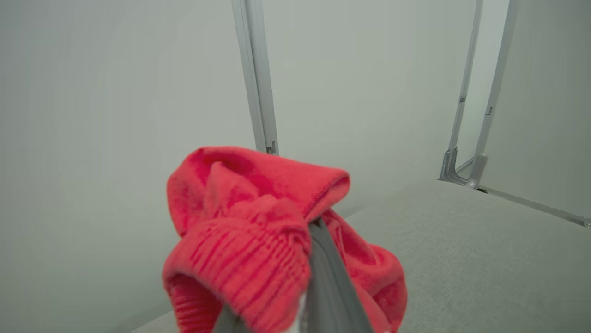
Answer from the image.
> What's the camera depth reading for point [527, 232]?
I'd estimate 42.1 cm.
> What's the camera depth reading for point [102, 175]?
I'd estimate 45.2 cm.
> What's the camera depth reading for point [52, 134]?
I'd estimate 39.0 cm.
